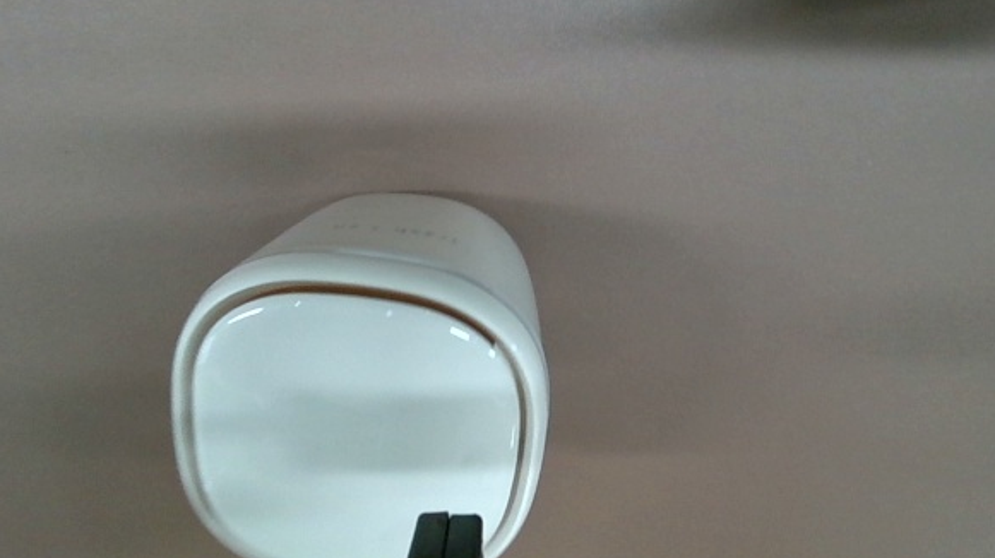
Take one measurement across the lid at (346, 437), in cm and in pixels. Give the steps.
True size ≈ 11.9 cm
Opposite edges: (184, 424), (519, 452)
Apparent size = √((519 − 184)² + (452 − 424)²) = 336 px
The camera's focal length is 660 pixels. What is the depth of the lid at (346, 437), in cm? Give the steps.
Distance = focal length × true size / apparent size = 660 × 11.9 / 336 = 23.4 cm
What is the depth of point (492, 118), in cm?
32.0
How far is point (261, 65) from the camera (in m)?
0.314
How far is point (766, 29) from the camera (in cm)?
30.1
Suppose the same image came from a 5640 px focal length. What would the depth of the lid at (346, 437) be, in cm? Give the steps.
Distance = focal length × true size / apparent size = 5640 × 11.9 / 336 = 199.8 cm
